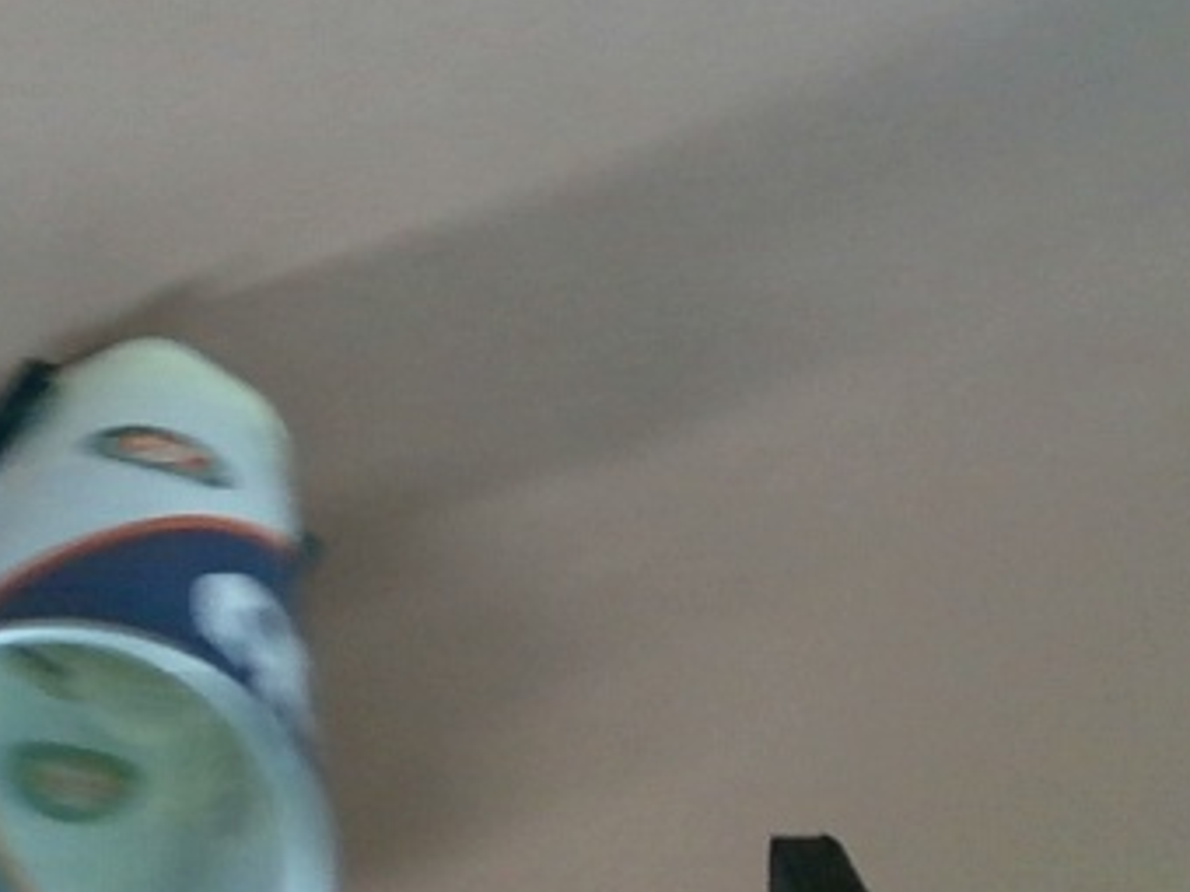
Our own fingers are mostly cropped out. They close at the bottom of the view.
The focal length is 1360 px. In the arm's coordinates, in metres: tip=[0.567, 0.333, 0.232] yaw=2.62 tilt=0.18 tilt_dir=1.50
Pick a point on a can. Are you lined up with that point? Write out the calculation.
Can: pixel (131, 641)
Where the gripper would land: (353, 367)
Offset right in the image ≈ -0.033 m
Offset up in the image ≈ 0.013 m, ignoring height (the point only appears below the landing spot because of the viewpoint)
Image right, in the arm's axes = (cos(yaw), sin(yaw)) = (cos(2.62), sin(2.62)) = (-0.867, 0.498)
Image up, in the arm's axes = (-sin(yaw), cos(yaw)) = (-0.498, -0.867)
Move = offset right × image right + offset up × image up = -0.033 × (-0.867, 0.498) + 0.013 × (-0.498, -0.867) = (0.022, -0.028) m
Goal = tip + move = (0.567, 0.333) + (0.022, -0.028) = (0.589, 0.305) m
Length of the move = √(0.022² + (-0.028)²) = 0.036 m
Lined up (within 0.02 m)? 0.036 ≥ 0.02, so no
